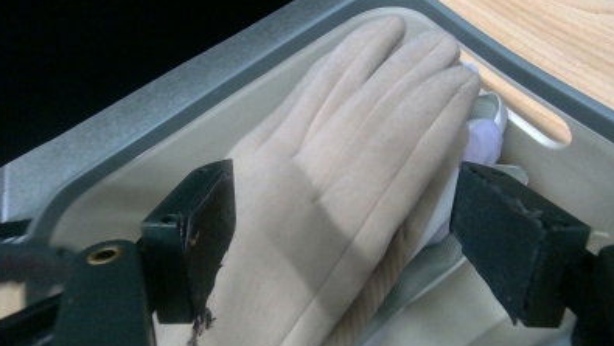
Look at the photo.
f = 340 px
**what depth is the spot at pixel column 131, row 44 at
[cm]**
101.7 centimetres

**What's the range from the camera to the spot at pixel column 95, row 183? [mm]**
205 millimetres

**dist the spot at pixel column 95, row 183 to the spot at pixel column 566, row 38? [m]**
0.348 metres

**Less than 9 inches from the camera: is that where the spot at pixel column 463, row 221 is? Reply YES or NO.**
YES

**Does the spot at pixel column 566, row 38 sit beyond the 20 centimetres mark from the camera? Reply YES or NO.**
YES

